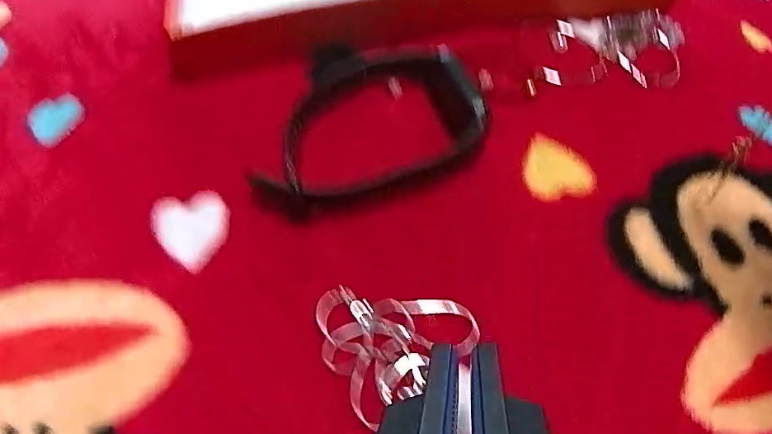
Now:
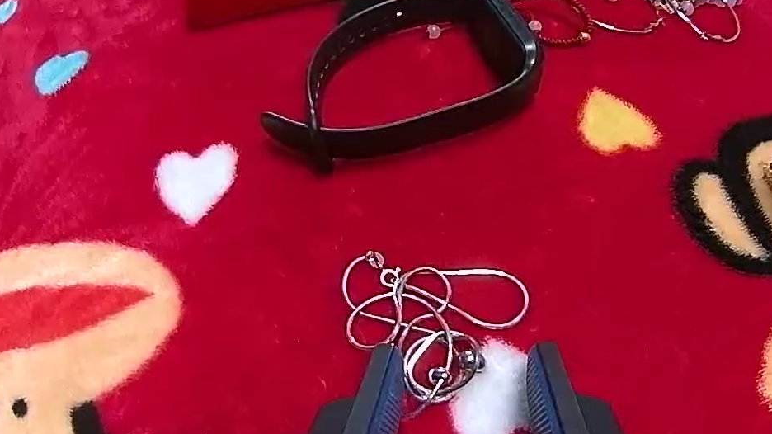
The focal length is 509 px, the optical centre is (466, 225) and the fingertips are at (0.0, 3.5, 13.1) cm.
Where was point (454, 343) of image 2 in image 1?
[418, 367]
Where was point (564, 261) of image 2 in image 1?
[510, 296]
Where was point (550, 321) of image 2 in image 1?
[498, 347]
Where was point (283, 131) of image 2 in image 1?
[267, 188]
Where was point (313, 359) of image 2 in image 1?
[301, 384]
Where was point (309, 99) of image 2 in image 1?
[289, 161]
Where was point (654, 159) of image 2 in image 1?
[590, 201]
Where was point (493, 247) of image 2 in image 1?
[448, 285]
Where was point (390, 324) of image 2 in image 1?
[363, 353]
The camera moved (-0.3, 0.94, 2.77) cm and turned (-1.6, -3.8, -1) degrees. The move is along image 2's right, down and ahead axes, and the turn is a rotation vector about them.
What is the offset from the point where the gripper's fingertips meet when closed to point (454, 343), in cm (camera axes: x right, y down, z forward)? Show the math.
Match in image 1: (418, 367)
Lens distortion: small
With the camera's turn undone = (418, 367) rotated by (1.6, 3.8, 1) degrees = (450, 351)
Disparity in y = 351 - 343 = 8 px, too small to triangulate
Depth by eye: about 13.1 cm
Right of the camera = (x - centre x) * depth / focal length = (454 - 466) * 13.1 / 509 = -0.3 cm
Down from the camera = (y - centre y) * depth / focal length = (343 - 225) * 13.1 / 509 = 3.0 cm
Offset = (right, down, depth) - fingertips = (-0.3, 3.0, 13.1) - (0.0, 3.5, 13.1) = (-0.3, -0.5, 0.0) cm
If I closed now, would that point be between the fingertips? yes
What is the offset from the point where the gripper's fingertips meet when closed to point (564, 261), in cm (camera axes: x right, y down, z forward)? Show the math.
Match in image 1: (510, 296)
Lens distortion: small
With the camera's turn undone = (510, 296) rotated by (1.6, 3.8, 1) degrees = (543, 283)
Disparity in y = 283 - 261 = 22 px
Pixels from centre = 283 - 225 = 58 px
Depth = (focal length * move down - pixels from centre * move ahead) / disparity = (509 * 0.94 - 58 * 2.77) / 22 = (478.46 - 160.66) / 22 = 317.8 / 22 = 14.4 cm
Right of the camera = (x - centre x) * depth / focal length = (564 - 466) * 14.4 / 509 = 2.8 cm
Down from the camera = (y - centre y) * depth / focal length = (261 - 225) * 14.4 / 509 = 1.0 cm
Offset = (right, down, depth) - fingertips = (2.8, 1.0, 14.4) - (0.0, 3.5, 13.1) = (2.8, -2.5, 1.3) cm
If I closed now, would that point be between the fingertips? no
